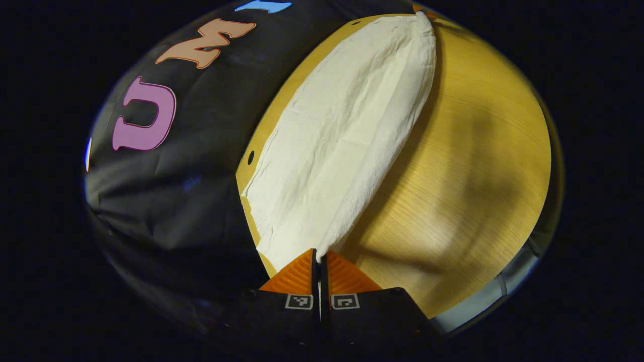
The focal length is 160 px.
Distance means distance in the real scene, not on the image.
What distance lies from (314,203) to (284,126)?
24.7 centimetres

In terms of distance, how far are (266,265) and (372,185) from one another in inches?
11.02

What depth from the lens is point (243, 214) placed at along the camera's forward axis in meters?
0.65

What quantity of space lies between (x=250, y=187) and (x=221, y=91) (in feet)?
1.32

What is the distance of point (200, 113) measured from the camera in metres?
0.38

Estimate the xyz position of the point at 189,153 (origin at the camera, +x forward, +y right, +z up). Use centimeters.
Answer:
(42.2, -47.3, 13.0)

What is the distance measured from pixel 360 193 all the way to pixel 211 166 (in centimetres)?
59.6

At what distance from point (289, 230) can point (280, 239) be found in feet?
0.10

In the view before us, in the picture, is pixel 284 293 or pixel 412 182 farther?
pixel 412 182

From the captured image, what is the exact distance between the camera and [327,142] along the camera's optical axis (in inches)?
8.53

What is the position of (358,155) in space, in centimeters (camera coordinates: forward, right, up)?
(18.1, 4.3, 3.9)

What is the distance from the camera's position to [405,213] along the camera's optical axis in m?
0.13

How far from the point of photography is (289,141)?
316 millimetres

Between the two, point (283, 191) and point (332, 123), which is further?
point (283, 191)

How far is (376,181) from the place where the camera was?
128mm

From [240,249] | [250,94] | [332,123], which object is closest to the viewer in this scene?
[332,123]

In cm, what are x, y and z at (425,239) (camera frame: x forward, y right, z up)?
(11.2, 9.1, -5.4)

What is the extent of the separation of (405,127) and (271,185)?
283mm

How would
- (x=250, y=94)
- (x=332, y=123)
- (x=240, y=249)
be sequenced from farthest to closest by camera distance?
(x=240, y=249) → (x=250, y=94) → (x=332, y=123)

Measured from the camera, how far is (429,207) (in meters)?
0.12

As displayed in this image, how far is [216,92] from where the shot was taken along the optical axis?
1.232ft

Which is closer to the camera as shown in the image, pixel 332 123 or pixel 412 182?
pixel 412 182

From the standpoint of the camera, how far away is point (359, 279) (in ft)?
0.28
